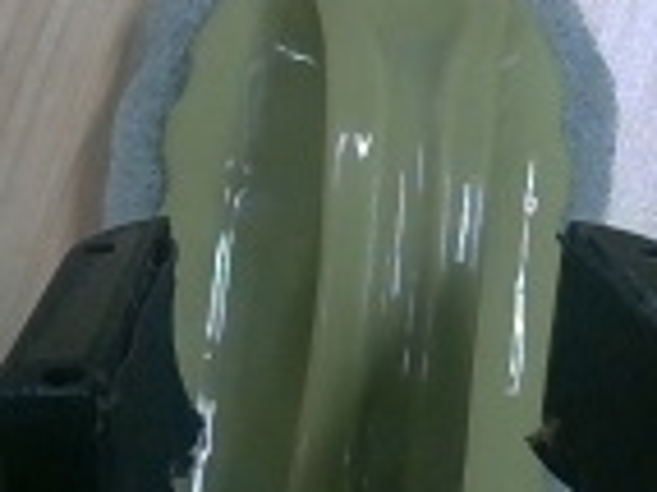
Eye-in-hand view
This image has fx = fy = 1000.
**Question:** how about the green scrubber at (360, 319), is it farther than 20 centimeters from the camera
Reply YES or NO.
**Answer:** NO

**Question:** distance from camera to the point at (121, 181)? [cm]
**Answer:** Approximately 15 centimeters.

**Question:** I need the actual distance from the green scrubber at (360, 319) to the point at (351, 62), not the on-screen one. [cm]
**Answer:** Roughly 3 centimeters.

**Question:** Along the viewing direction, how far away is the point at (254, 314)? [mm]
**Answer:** 141 millimeters or so.

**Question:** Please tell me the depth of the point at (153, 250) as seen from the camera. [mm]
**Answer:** Close to 103 millimeters.

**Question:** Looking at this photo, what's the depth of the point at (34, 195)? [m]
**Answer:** I'd estimate 0.17 meters.

